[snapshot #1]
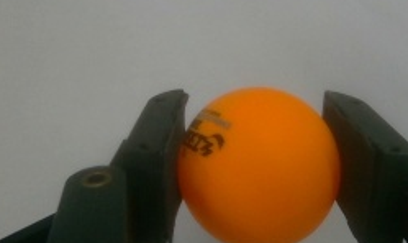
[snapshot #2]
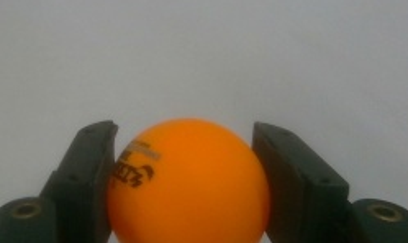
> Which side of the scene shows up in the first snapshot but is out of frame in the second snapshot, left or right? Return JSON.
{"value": "left"}
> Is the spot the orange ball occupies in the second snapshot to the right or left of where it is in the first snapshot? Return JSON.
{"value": "left"}
